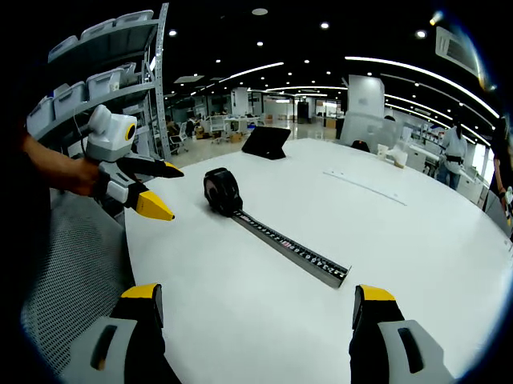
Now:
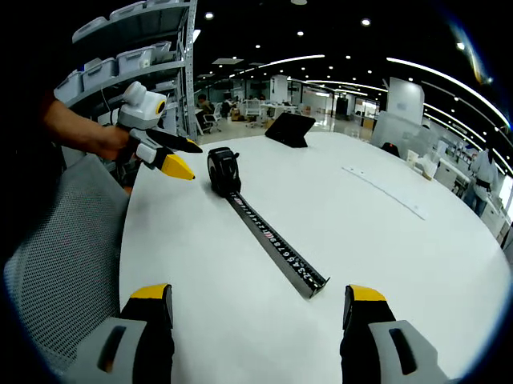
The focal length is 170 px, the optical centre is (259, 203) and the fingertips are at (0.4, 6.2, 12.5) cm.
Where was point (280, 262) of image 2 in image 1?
[305, 265]
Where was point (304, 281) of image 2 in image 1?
[331, 274]
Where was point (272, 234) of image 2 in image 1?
[289, 243]
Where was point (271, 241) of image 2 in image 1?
[290, 249]
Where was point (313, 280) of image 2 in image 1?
[338, 272]
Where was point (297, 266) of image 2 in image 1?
[320, 264]
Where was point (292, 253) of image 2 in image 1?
[313, 254]
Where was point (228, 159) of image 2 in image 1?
[228, 179]
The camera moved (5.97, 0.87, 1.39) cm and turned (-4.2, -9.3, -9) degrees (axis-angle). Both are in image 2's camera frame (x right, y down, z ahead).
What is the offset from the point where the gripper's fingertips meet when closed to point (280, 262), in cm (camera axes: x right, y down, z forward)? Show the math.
In image 1: (305, 265)
Lens distortion: small
Without the rotation = (305, 265) rotated by (4.2, 9.3, 9) degrees = (325, 263)
Shift in x = 325 - 280 = 45 px
Pixels from centre = 325 - 259 = 66 px
Depth = (focal length * move right - pixels from centre * move ahead) / shift = (170 * 5.97 - 66 * 1.39) / 45 = (1014.9 - 91.74) / 45 = 923.16 / 45 = 20.5 cm
Right of the camera ~ 2.6 cm
Down from the camera ~ 7.5 cm
From the fingertips = (right, down, depth) - fingertips = (2.6, 7.5, 20.5) - (0.4, 6.2, 12.5) = (2.2, 1.3, 8.0) cm
Would the fingertips close on that exact spot? no
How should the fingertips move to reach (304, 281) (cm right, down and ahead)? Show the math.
In image 1: (331, 274)
Lens distortion: too large to triangulate
Depth by eye ~ 16.9 cm
Right of the camera ~ 5.0 cm
Down from the camera ~ 8.6 cm
From the fingertips = (right, down, depth) - fingertips = (5.0, 8.6, 16.9) - (0.4, 6.2, 12.5) = (4.6, 2.4, 4.4) cm
Would the fingertips close on that exact spot? no
